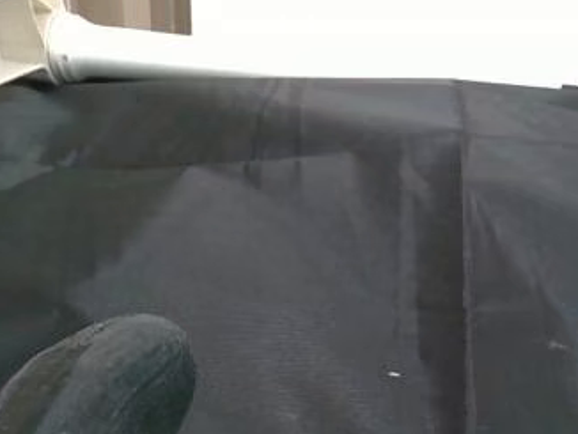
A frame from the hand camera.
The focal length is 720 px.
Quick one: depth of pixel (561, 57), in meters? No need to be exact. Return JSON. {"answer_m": 0.55}
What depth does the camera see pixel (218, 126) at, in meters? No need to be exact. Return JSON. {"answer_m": 0.38}
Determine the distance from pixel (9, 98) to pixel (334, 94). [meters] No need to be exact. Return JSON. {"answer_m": 0.19}
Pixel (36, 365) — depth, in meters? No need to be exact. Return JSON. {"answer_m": 0.08}
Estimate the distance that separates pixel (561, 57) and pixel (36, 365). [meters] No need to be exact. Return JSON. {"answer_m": 0.54}
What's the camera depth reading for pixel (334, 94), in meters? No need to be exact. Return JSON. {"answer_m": 0.41}
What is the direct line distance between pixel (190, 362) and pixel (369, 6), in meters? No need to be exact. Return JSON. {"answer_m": 0.50}
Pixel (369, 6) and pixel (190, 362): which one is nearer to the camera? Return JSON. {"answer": "pixel (190, 362)"}
